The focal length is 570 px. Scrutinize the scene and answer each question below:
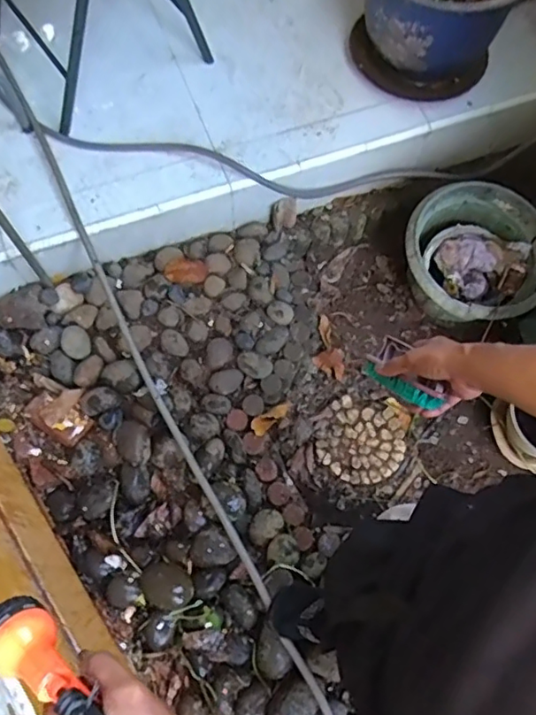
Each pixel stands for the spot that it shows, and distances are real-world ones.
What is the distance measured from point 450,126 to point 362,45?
0.33 m

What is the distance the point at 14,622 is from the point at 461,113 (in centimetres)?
161.7

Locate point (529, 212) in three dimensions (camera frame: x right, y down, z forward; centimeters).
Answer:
(65.7, -36.4, 142.8)

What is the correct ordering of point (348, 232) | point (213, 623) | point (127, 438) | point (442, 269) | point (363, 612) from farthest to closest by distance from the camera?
point (348, 232), point (442, 269), point (127, 438), point (213, 623), point (363, 612)

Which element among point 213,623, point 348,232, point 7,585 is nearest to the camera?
point 7,585

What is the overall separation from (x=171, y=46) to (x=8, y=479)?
1251 millimetres

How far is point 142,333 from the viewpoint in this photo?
4.914 feet

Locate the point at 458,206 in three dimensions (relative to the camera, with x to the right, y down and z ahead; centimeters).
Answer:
(50.0, -39.5, 148.8)

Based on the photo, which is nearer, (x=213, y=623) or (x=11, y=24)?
(x=213, y=623)

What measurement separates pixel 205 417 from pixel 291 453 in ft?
0.85

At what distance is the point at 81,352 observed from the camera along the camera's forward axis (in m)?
1.44

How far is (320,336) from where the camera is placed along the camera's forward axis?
1.64 meters

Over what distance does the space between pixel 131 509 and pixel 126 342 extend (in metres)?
0.42

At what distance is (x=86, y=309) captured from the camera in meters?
1.51

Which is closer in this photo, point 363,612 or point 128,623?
point 363,612

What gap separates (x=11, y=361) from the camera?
4.729 ft

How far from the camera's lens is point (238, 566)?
1291 millimetres

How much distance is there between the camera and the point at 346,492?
1499 mm

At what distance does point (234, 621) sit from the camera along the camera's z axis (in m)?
1.27

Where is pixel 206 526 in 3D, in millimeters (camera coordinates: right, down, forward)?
(-143, 394, 1319)

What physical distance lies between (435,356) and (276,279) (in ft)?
3.10

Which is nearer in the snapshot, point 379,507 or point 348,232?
point 379,507

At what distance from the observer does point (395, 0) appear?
4.352 feet
